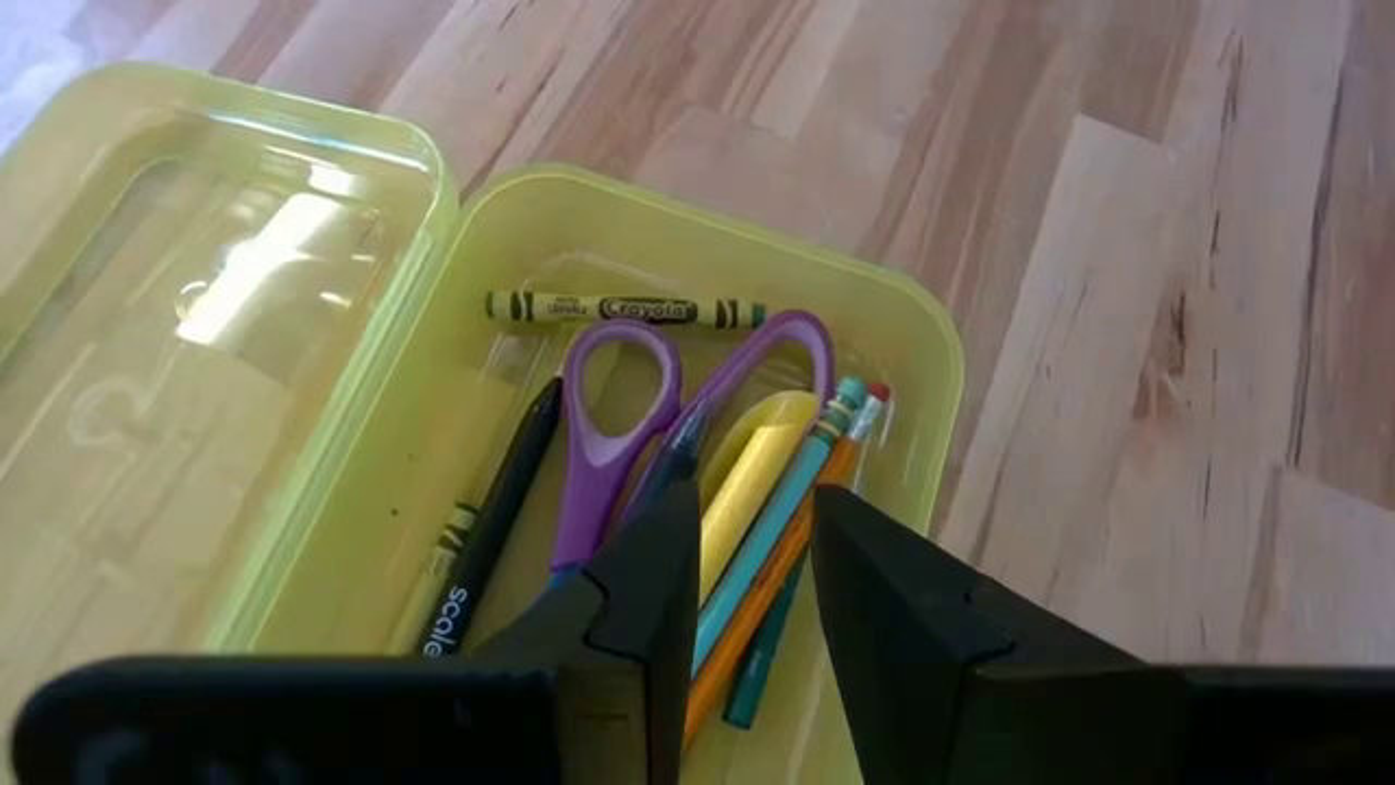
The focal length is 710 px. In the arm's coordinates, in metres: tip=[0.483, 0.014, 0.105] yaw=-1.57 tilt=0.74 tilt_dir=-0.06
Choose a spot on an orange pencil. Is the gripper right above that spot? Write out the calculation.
Orange pencil: pixel (720, 666)
Going straight down, the gripper lands at: (726, 587)
Offset right in the picture ~ -0.001 m
Offset up in the picture ~ -0.018 m
Picture right, in the arm's axes = (cos(yaw), sin(yaw)) = (cos(-1.57), sin(-1.57)) = (0.001, -1.000)
Picture up, in the arm's axes = (-sin(yaw), cos(yaw)) = (1.000, 0.001)
Move = offset right * picture right + offset up * picture up = -0.001 * (0.001, -1.000) + (-0.018) * (1.000, 0.001) = (-0.018, 0.001) m
Goal = tip + move = (0.483, 0.014) + (-0.018, 0.001) = (0.465, 0.015) m
Length of the move = sqrt((-0.018)**2 + 0.001**2) = 0.018 m
Lined up (within 0.02 m)? 0.018 < 0.02, so yes
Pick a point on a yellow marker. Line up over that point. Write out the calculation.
Yellow marker: pixel (763, 439)
Going straight down, the gripper lands at: (726, 587)
Offset right in the picture ~ 0.009 m
Offset up in the picture ~ 0.037 m
Picture right, in the arm's axes = (cos(yaw), sin(yaw)) = (cos(-1.57), sin(-1.57)) = (0.001, -1.000)
Picture up, in the arm's axes = (-sin(yaw), cos(yaw)) = (1.000, 0.001)
Move = offset right * picture right + offset up * picture up = 0.009 * (0.001, -1.000) + 0.037 * (1.000, 0.001) = (0.037, -0.009) m
Goal = tip + move = (0.483, 0.014) + (0.037, -0.009) = (0.520, 0.005) m
Length of the move = sqrt(0.037**2 + (-0.009)**2) = 0.038 m
Lined up before moving (within 0.02 m)? 0.038 >= 0.02, so no
